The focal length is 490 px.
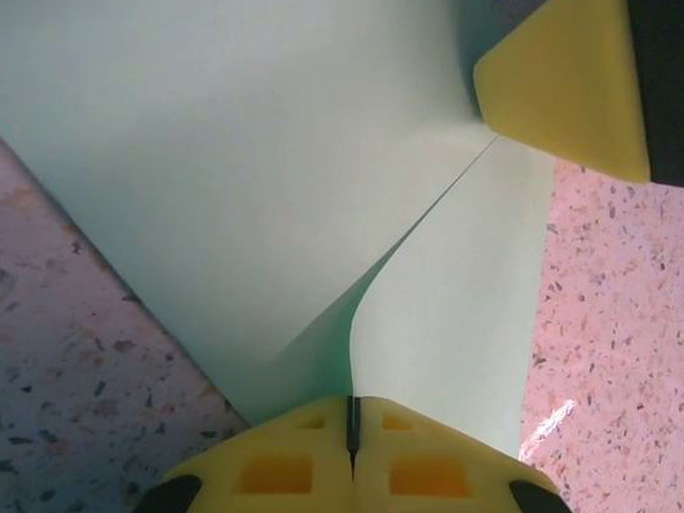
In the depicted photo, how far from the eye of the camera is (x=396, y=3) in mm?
99

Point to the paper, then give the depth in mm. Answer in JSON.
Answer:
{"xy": [223, 132], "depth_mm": 85}

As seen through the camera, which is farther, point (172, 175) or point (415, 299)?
point (415, 299)

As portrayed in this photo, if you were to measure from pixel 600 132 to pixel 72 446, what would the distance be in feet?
0.32

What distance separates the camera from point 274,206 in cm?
8.9

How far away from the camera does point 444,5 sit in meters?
0.10

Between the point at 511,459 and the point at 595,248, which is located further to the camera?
the point at 595,248

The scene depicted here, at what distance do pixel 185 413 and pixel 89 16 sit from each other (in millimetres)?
66

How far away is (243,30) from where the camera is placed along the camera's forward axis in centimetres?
8.6

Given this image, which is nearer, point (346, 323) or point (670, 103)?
point (670, 103)

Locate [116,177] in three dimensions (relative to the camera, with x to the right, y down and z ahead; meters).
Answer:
(-0.036, -0.013, 0.078)

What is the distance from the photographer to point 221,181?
0.09 meters

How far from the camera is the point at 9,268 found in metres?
0.07

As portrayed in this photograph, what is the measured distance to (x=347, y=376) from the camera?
0.10 meters

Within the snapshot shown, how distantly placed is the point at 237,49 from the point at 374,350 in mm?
62

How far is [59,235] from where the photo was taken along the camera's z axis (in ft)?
0.24

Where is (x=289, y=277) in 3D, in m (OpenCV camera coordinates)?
(-0.010, 0.004, 0.091)

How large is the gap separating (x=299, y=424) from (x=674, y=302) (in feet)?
0.41
